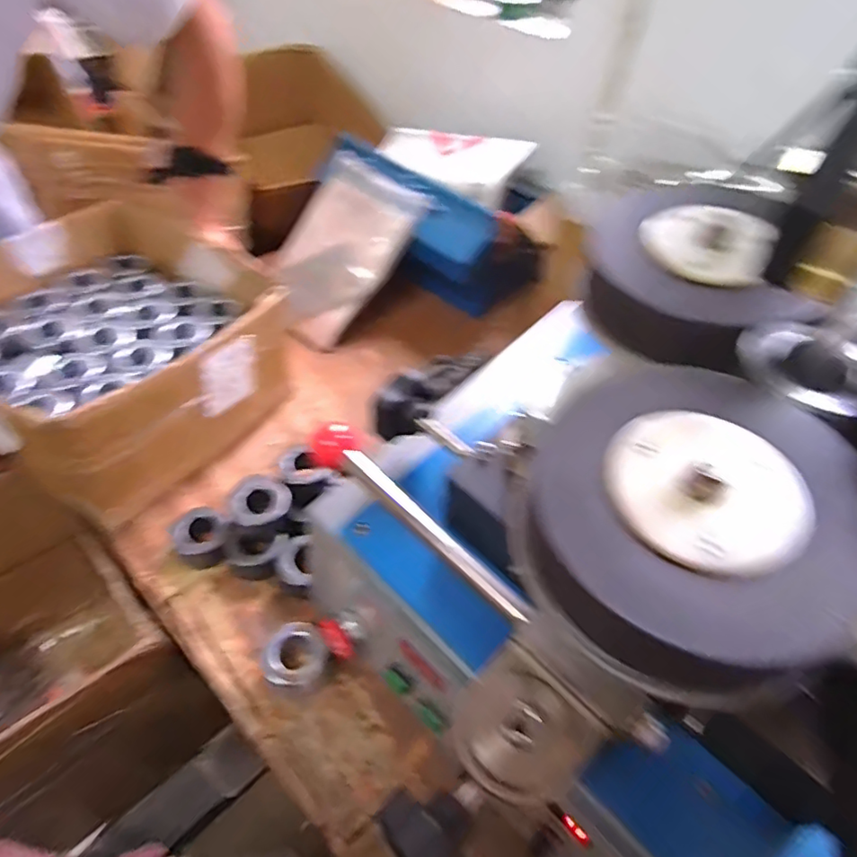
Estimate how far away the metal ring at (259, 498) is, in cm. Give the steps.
Endpoints: (226, 503), (292, 503)
Real span ≈ 7.3 cm
Span in the image = 292 − 226 = 66 px
Focal length ≈ 570 px
Depth = focal length × real span ÷ span in the image = 570 × 7.3 ÷ 66 = 63.0 cm
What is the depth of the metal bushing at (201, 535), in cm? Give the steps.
Endpoints: (198, 508), (198, 569)
Real span ≈ 6.9 cm
Span in the image = 569 − 508 = 61 px
Depth = focal length × real span ÷ span in the image = 570 × 6.9 ÷ 61 = 64.5 cm
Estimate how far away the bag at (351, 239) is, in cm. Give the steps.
Endpoints: (387, 177), (297, 335)
Real span ≈ 29.7 cm
Span in the image = √((387 − 297)² + (335 − 177)²) = 182 px
Depth = focal length × real span ÷ span in the image = 570 × 29.7 ÷ 182 = 93.0 cm
